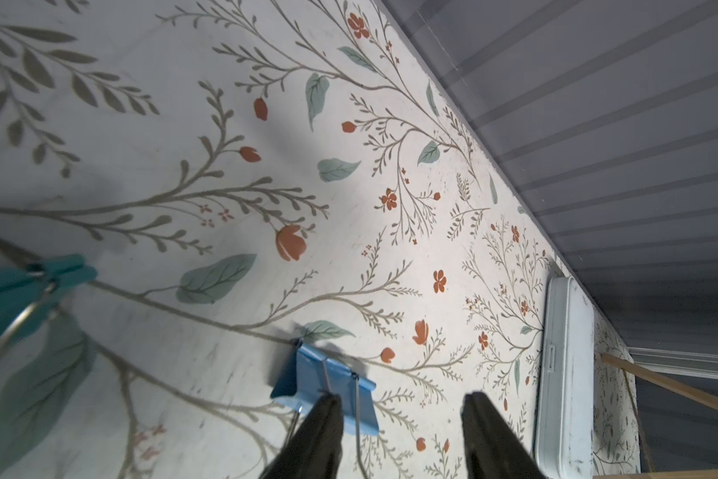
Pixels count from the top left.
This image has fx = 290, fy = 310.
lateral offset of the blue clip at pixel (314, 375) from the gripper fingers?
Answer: 3.8 centimeters to the left.
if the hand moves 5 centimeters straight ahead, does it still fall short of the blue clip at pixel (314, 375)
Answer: Nope.
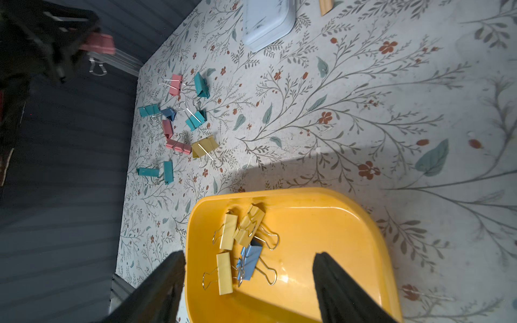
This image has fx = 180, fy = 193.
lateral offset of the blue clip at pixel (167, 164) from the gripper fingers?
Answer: 21.1 centimeters to the left.
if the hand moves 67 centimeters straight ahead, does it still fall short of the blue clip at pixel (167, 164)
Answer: Nope.
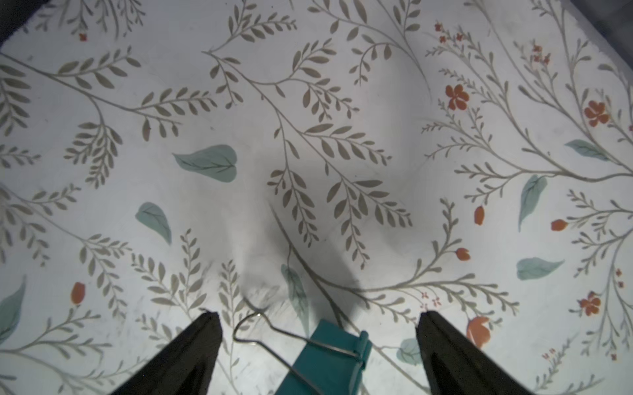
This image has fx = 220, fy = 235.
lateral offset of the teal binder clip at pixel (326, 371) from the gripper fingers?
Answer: 0.4 centimeters to the right.
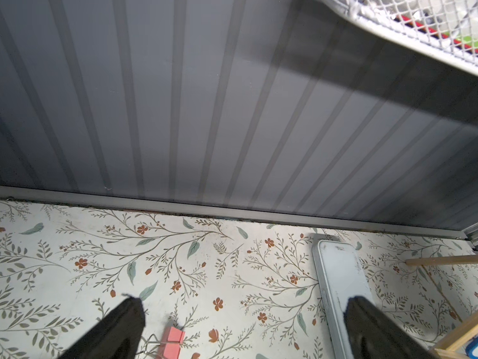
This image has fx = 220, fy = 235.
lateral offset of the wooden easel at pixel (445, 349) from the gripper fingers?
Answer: 29.4 centimeters to the right.
